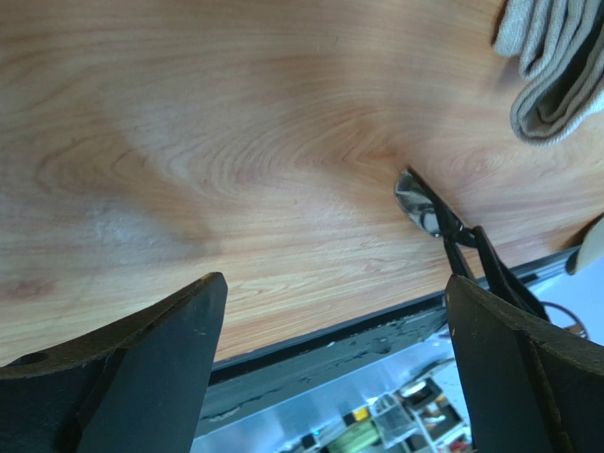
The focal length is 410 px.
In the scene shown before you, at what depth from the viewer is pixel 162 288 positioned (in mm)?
165

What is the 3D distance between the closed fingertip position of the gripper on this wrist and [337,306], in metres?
0.14

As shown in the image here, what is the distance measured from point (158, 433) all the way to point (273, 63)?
0.305ft

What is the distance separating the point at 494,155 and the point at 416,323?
286mm

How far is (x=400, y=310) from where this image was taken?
39.4 centimetres

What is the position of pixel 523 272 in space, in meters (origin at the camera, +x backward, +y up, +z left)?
(-0.527, -0.062, -0.300)

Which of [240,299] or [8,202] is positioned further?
[240,299]

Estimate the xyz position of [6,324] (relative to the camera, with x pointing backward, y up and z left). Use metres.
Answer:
(-0.140, -0.032, 0.096)

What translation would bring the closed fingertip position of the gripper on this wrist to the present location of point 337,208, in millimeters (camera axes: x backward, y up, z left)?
(-28, 28, -3)

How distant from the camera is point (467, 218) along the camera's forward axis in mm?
261

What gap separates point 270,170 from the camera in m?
0.14

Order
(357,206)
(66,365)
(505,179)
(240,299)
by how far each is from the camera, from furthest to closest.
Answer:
(505,179), (240,299), (357,206), (66,365)

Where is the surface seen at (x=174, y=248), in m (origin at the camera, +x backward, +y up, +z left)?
(-0.147, -0.008, 0.044)

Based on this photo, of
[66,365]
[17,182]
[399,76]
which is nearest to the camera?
[66,365]

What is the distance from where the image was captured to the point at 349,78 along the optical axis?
11.9 cm

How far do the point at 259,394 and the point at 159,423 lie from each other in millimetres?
278

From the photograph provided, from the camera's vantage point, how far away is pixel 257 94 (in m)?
0.11

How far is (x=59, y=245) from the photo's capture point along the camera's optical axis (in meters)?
0.12

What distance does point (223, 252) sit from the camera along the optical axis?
163 mm

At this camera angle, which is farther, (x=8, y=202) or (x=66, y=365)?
(x=8, y=202)

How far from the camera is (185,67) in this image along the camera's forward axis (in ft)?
0.31

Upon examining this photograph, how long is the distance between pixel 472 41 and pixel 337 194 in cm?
7.3

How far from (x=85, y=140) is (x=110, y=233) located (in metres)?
0.04

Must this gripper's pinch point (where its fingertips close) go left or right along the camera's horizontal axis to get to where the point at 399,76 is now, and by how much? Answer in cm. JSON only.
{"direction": "right", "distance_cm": 1.8}

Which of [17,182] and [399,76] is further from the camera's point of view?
[399,76]

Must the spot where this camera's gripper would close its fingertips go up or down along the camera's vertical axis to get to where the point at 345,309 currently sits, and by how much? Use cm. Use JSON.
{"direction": "down", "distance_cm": 4.0}

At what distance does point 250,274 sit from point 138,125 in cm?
9.9
